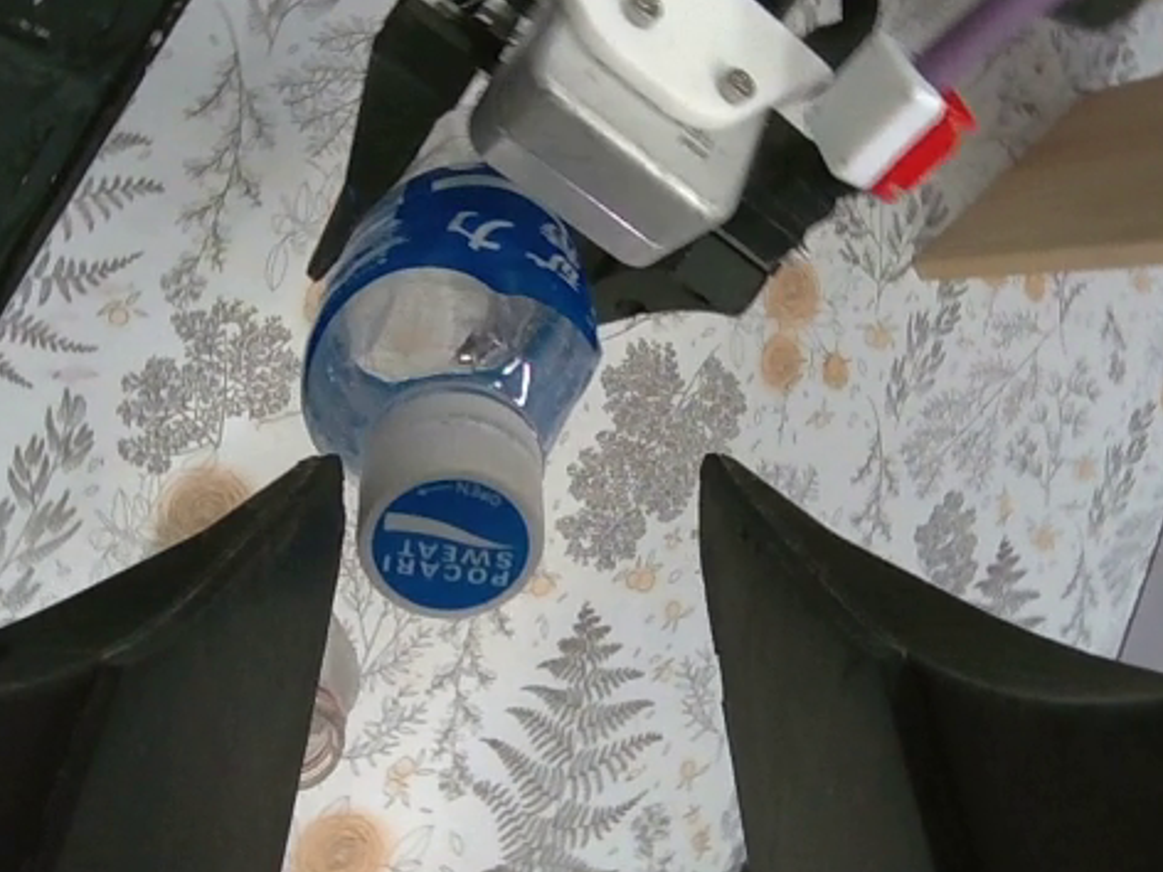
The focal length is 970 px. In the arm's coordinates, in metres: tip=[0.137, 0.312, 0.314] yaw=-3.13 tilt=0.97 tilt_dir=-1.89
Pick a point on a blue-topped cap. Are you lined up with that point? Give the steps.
Blue-topped cap: pixel (447, 520)
Where the gripper would land, going straight down: (519, 477)
Error right in the image ≈ -0.011 m
Error up in the image ≈ -0.006 m
Image right, in the arm's axes = (cos(yaw), sin(yaw)) = (cos(-3.13), sin(-3.13)) = (-1.000, -0.012)
Image up, in the arm's axes = (-sin(yaw), cos(yaw)) = (0.012, -1.000)
Move = error right × image right + error up × image up = -0.011 × (-1.000, -0.012) + (-0.006) × (0.012, -1.000) = (0.011, 0.006) m
New position = tip + move = (0.137, 0.312) + (0.011, 0.006) = (0.148, 0.318) m
Distance to move = √(0.011² + 0.006²) = 0.013 m
Lined up (within 0.02 m)? 0.013 < 0.02, so yes
